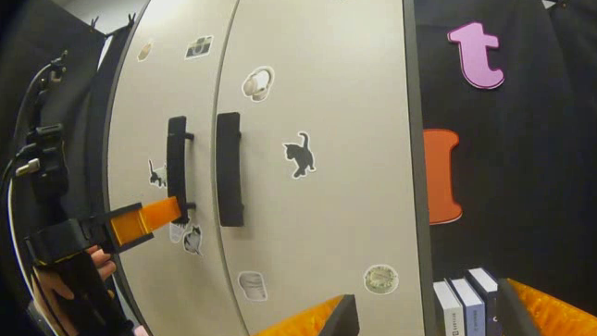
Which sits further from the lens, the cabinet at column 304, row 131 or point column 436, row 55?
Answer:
point column 436, row 55
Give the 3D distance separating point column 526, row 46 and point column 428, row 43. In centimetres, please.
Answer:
39.9 centimetres
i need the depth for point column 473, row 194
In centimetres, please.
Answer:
75.4 centimetres
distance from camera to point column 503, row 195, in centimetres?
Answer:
73.2 centimetres
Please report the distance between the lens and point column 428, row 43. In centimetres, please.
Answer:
81.5 centimetres
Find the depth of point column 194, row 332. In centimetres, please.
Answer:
37.9 centimetres
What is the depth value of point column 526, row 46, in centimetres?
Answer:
75.1 centimetres
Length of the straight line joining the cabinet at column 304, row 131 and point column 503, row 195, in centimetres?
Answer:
72.8 centimetres
